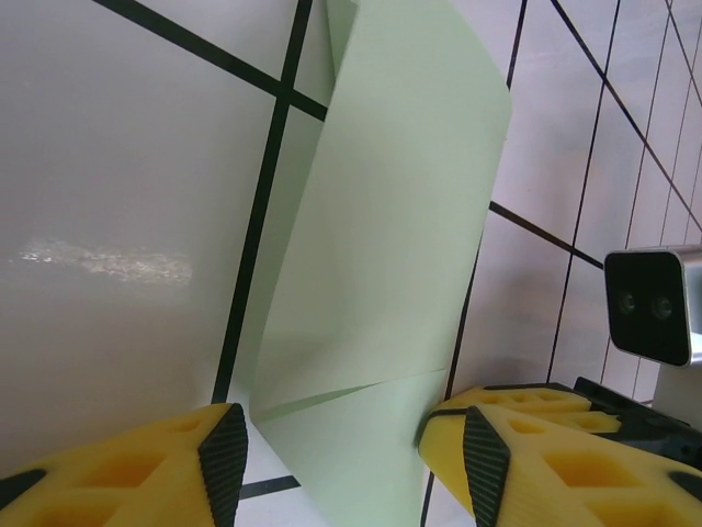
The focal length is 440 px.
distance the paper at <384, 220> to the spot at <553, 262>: 13 centimeters
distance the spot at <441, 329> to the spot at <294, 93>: 10 centimeters
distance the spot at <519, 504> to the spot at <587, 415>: 10 centimeters
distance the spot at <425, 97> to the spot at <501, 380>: 13 centimeters
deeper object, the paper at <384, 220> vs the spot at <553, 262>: The spot at <553, 262>
